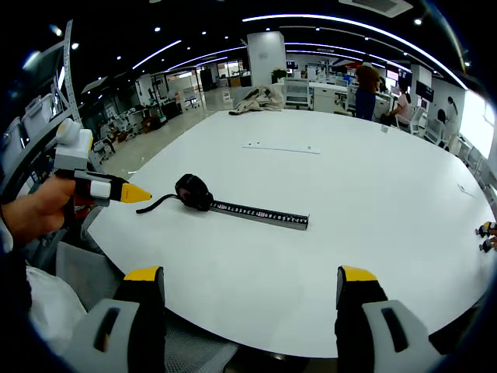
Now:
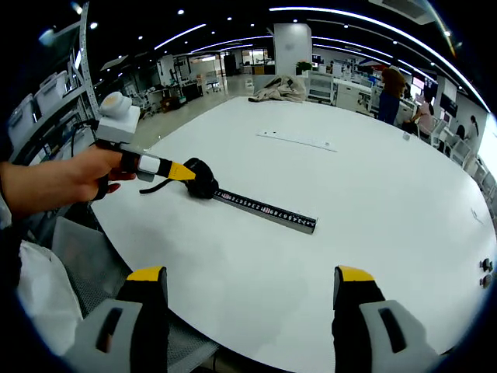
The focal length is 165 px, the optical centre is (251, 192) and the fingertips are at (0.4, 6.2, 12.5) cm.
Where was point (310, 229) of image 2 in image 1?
[303, 226]
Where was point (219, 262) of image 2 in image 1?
[217, 267]
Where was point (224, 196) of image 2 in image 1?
[220, 207]
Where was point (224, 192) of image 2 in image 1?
[220, 203]
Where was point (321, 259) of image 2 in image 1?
[317, 255]
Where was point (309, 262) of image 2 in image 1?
[307, 256]
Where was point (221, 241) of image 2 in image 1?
[219, 248]
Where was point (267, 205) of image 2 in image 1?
[261, 210]
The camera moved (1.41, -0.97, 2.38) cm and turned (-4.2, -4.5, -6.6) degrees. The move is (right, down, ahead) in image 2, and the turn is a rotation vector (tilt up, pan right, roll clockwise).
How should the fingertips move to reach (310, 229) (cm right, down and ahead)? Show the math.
In image 1: (303, 226)
Lens distortion: small
Corrected for the turn = (303, 226) rotated by (4.2, 4.5, 6.6) degrees = (313, 221)
Shift in y = 221 - 229 = -8 px, too small to triangulate
Depth by eye ≈ 29.1 cm
Right of the camera ≈ 11.0 cm
Down from the camera ≈ 7.0 cm
Offset = (right, down, depth) - fingertips = (11.0, 7.0, 29.1) - (0.4, 6.2, 12.5) = (10.6, 0.8, 16.6) cm
Would the fingertips close on that exact spot? no
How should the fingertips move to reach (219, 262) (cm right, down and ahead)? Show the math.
In image 1: (217, 267)
Lens distortion: too large to triangulate
Depth by eye ≈ 27.1 cm
Right of the camera ≈ -5.7 cm
Down from the camera ≈ 12.5 cm
Offset = (right, down, depth) - fingertips = (-5.7, 12.5, 27.1) - (0.4, 6.2, 12.5) = (-6.1, 6.3, 14.6) cm
Would the fingertips close on that exact spot? no
